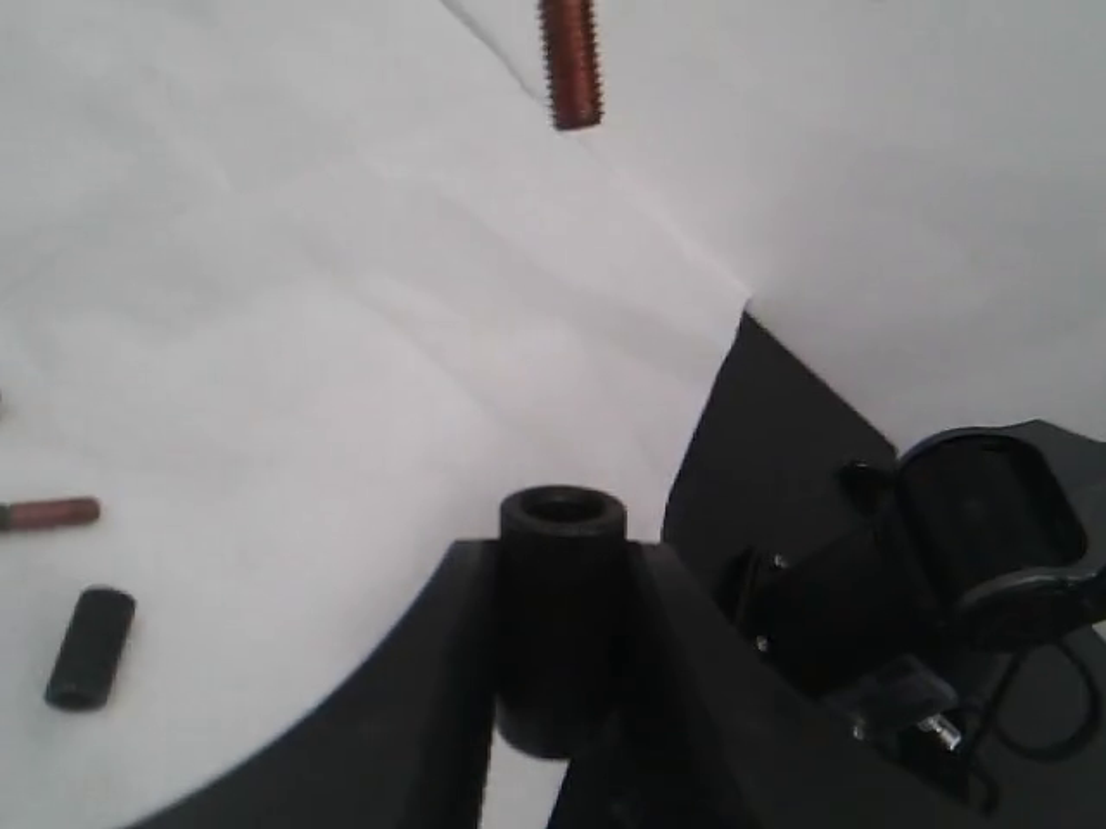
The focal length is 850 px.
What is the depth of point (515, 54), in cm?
69.7
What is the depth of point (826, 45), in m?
0.582
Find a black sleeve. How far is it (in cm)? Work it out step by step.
Location: (562, 622)
Edges: (562, 486), (562, 759)
Span in the image = 759 − 486 = 273 px
True span ≈ 3.4 cm
Depth = focal length × true span / span in the image = 850 × 3.4 / 273 = 10.6 cm
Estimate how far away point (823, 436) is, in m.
0.674
